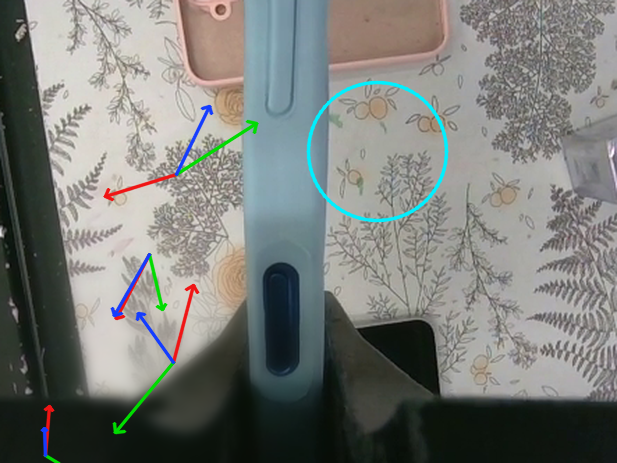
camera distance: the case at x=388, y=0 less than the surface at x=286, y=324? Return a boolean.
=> False
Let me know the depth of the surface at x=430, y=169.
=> Approx. 12.9 in.
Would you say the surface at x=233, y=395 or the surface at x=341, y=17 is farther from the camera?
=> The surface at x=341, y=17.
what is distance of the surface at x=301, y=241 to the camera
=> Approx. 3.2 in.
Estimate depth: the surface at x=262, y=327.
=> Approx. 3.3 in.
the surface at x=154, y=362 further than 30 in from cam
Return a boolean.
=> False
